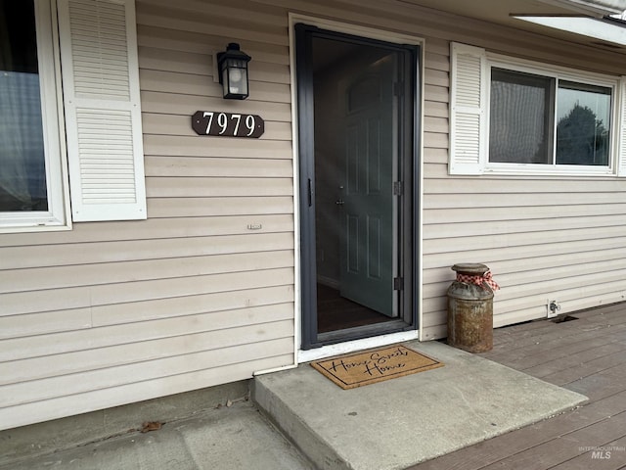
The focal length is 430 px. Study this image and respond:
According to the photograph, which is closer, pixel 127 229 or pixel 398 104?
pixel 127 229

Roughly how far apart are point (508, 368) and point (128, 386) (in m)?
2.16

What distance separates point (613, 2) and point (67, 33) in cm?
278

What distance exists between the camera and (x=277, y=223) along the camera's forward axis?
8.21 ft

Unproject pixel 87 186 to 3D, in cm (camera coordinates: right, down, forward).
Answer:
(-109, -23, 206)

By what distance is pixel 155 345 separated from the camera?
87.9 inches

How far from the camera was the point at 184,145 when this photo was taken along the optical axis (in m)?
2.25

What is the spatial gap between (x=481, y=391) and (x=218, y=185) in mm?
1794

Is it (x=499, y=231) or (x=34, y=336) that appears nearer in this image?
(x=34, y=336)

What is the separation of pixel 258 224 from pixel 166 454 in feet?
4.09

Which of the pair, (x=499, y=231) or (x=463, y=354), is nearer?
(x=463, y=354)

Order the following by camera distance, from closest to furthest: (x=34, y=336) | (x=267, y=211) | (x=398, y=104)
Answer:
(x=34, y=336) → (x=267, y=211) → (x=398, y=104)

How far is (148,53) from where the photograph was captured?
215 centimetres

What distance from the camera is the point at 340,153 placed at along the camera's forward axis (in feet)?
13.1

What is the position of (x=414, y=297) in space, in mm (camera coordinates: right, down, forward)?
(721, 442, 3027)

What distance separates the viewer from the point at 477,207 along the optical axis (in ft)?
10.6

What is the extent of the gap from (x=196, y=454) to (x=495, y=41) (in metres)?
3.37

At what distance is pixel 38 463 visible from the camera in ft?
6.54

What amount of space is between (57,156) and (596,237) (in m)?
4.35

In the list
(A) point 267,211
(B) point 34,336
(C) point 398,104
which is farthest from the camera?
(C) point 398,104

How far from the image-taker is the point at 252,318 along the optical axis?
2459mm

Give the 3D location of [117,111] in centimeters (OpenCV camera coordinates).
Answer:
(-96, -61, 210)

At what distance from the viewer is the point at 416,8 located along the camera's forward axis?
282cm
